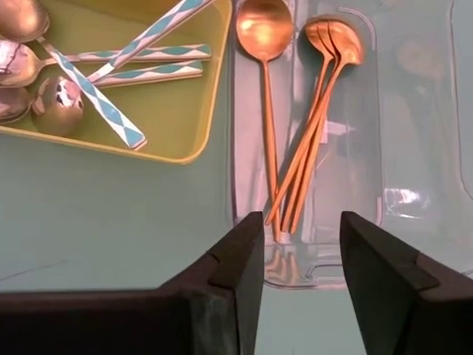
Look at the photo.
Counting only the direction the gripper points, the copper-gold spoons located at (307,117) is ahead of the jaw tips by 19.5 centimetres.
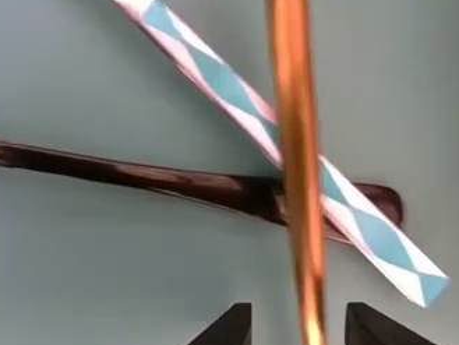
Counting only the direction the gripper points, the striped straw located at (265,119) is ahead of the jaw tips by 1.0 centimetres.
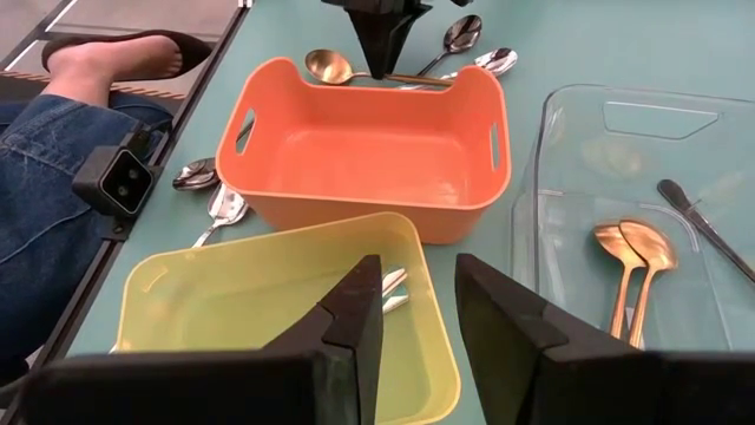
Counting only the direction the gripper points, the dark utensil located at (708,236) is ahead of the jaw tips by 19.3 centimetres.
